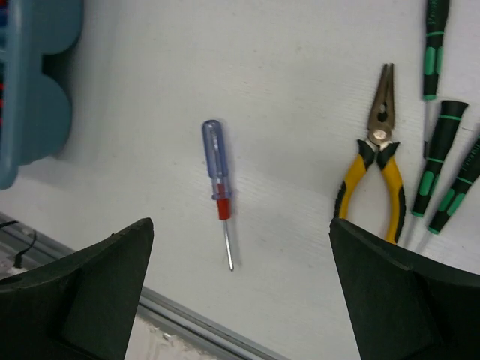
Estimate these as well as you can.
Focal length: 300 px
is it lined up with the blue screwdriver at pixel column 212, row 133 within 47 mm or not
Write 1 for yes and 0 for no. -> 0
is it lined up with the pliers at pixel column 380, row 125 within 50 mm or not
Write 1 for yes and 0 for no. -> 0
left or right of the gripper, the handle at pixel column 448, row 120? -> right
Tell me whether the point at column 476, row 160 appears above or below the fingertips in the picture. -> above
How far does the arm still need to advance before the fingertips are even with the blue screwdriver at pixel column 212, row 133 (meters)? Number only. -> 0.153
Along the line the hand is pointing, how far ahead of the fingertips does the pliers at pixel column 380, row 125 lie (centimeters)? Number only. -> 11.9
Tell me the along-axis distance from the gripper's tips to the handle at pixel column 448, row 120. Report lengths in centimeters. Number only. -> 10.6
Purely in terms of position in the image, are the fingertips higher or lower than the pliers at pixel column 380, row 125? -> lower
